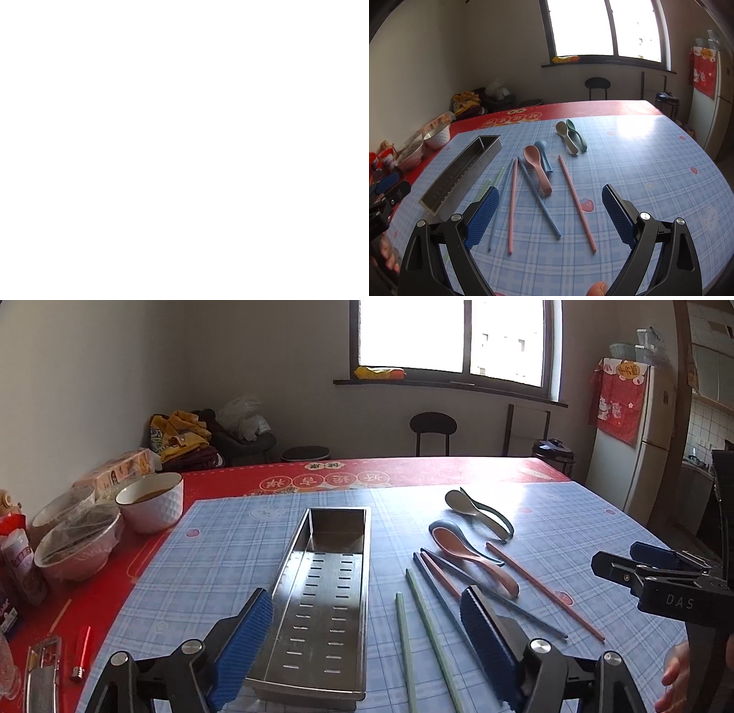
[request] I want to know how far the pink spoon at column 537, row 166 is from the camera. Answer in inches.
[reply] Around 11.5 inches.
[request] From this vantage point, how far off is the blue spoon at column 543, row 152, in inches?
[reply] Around 13.4 inches.
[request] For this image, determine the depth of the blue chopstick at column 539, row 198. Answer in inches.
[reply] Around 9.4 inches.
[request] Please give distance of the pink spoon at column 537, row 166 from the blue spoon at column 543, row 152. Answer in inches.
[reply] Around 2.3 inches.
